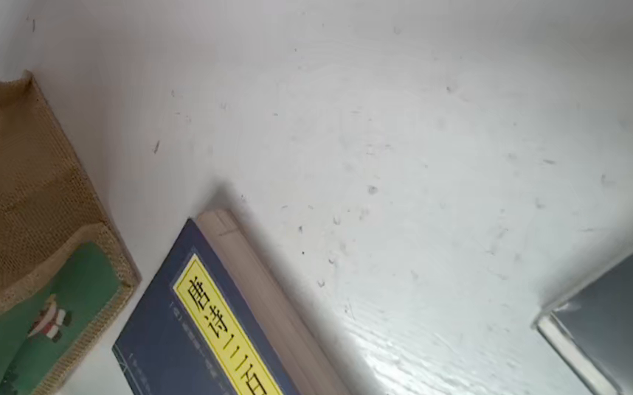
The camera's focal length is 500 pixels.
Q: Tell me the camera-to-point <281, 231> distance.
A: 0.242 meters.
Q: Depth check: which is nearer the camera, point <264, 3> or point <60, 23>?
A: Point <264, 3>.
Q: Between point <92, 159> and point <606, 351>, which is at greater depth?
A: Point <92, 159>.
